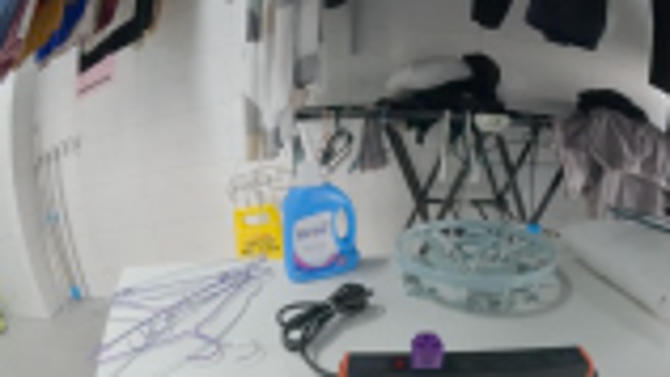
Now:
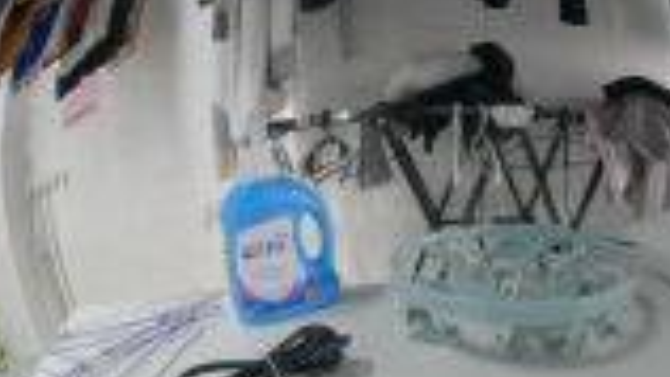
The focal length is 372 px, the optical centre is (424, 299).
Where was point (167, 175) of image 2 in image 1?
[182, 145]
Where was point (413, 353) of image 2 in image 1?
[408, 302]
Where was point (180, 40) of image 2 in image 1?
[200, 21]
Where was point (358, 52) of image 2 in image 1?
[365, 48]
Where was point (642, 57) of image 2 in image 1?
[621, 67]
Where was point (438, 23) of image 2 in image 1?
[438, 26]
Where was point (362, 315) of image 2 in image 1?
[375, 277]
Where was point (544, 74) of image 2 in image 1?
[529, 76]
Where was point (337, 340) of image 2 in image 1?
[365, 293]
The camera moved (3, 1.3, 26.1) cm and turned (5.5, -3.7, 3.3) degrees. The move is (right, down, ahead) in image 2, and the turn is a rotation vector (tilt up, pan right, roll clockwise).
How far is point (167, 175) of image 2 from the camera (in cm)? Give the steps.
Same point in image 1: (182, 145)
Lens distortion: too large to triangulate
Estimated depth ≈ 136.1 cm
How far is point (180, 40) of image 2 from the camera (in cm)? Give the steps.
Same point in image 1: (200, 21)
Lens distortion: too large to triangulate
Estimated depth ≈ 106.2 cm
